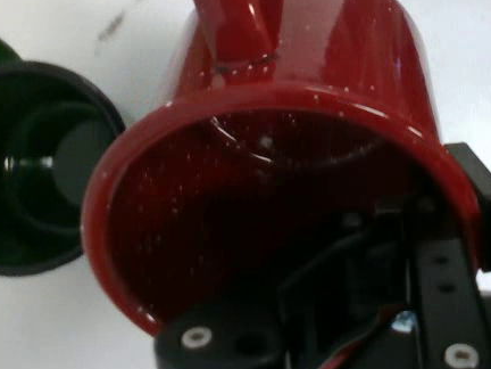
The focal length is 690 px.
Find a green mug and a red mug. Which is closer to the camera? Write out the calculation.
Green mug: pixel (41, 125), depth ≈ 37.1 cm
Red mug: pixel (297, 121), depth ≈ 23.9 cm
Comparison: 23.9 < 37.1
Answer: red mug
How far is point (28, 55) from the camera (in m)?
0.381
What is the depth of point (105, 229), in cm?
15.8
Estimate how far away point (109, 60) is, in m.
0.380
